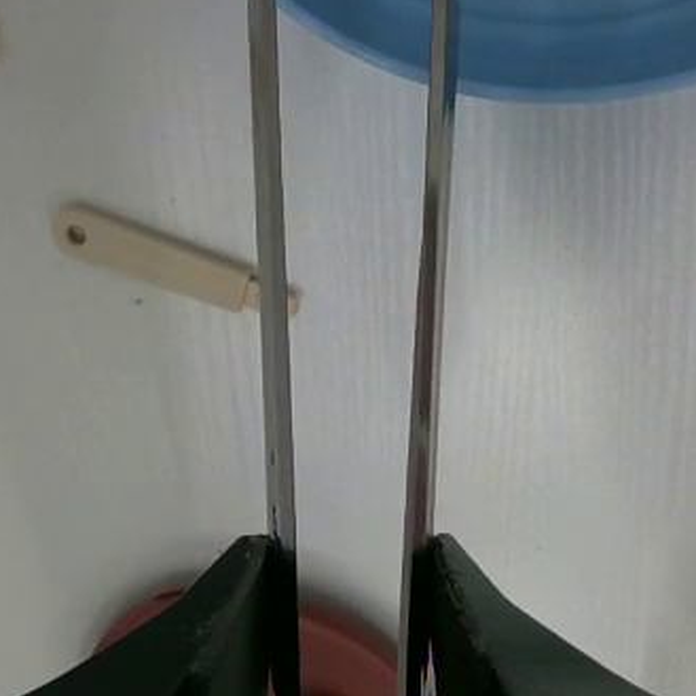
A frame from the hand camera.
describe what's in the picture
Two long metal gripper fingers reach over a pale surface with a beige handle-like object on the left, part of a blue round item at the top and part of a reddish round item at the bottom.
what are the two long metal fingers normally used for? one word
gripping
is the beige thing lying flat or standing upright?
lying flat
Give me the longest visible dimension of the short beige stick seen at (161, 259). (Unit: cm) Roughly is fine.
Around 6 centimetres long.
